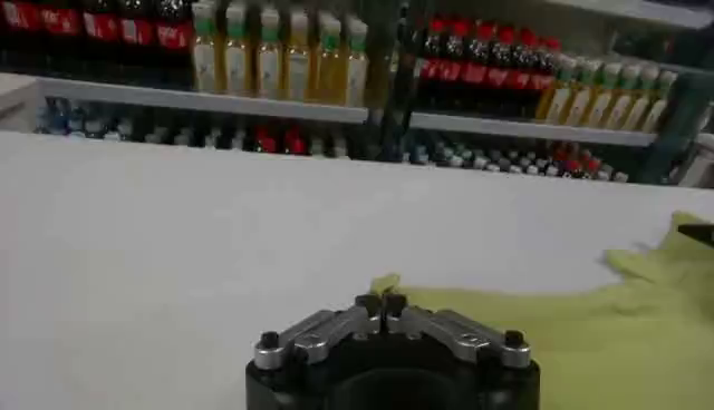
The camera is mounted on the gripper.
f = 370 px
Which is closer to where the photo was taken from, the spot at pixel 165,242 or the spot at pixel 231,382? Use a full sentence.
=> Checking the spot at pixel 165,242 against the spot at pixel 231,382, the one with less depth is the spot at pixel 231,382.
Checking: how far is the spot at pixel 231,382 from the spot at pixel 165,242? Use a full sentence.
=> The actual distance between the spot at pixel 231,382 and the spot at pixel 165,242 is close to 0.144 m.
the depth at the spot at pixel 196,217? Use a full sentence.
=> The distance from the camera to the spot at pixel 196,217 is 0.332 m.
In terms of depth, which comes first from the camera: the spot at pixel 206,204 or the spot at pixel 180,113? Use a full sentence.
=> Between the spot at pixel 206,204 and the spot at pixel 180,113, the one closer to the camera is the spot at pixel 206,204.
